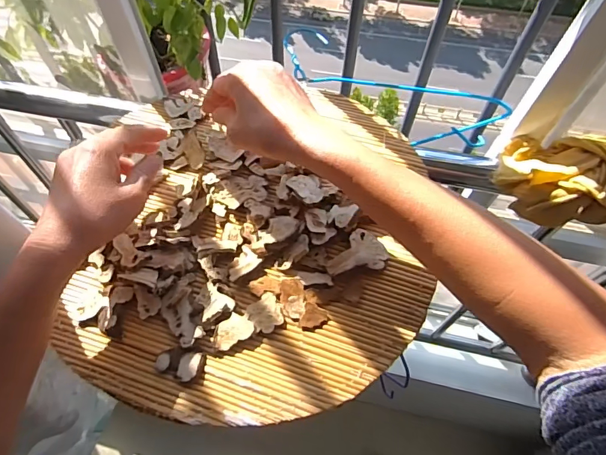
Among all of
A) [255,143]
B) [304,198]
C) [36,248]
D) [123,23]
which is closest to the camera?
[36,248]

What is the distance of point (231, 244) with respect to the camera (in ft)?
1.23

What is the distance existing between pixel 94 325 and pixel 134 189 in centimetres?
12.4

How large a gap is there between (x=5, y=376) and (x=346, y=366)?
0.767 feet

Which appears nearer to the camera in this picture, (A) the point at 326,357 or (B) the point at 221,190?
(A) the point at 326,357

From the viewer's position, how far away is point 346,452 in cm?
136.1

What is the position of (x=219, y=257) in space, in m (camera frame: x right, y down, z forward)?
(-0.075, 0.027, 0.371)

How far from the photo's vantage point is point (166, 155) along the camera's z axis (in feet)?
1.45

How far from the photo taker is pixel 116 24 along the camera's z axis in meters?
0.44

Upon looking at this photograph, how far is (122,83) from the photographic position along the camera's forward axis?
556 millimetres

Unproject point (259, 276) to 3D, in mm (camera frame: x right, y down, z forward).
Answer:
(-38, 42, 364)

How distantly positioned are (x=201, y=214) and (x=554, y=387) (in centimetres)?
29.9

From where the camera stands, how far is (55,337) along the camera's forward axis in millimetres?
342

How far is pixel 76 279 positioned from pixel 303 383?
0.712 ft

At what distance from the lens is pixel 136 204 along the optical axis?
12.35 inches

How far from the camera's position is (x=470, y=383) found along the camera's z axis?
0.97 m

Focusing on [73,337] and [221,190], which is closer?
[73,337]

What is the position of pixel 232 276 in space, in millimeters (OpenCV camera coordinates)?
(-60, 41, 356)

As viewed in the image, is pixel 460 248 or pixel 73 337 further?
pixel 73 337

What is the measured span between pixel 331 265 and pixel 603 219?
0.29 meters

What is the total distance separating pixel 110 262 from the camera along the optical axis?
0.37 m

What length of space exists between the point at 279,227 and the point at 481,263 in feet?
0.53

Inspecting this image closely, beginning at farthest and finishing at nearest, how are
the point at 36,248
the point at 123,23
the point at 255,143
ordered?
the point at 123,23 > the point at 255,143 > the point at 36,248
